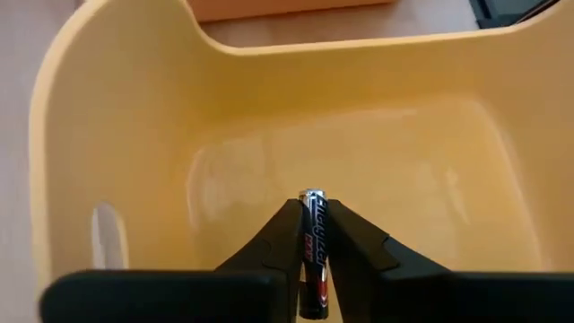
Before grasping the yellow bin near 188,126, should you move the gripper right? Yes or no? no
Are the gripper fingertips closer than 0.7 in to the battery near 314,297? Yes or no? no
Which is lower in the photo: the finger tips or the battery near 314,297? the battery near 314,297
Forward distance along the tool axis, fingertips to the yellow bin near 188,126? 2.7 cm
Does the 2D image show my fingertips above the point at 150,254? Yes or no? yes
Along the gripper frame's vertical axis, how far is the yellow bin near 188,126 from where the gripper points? 2.8 cm up
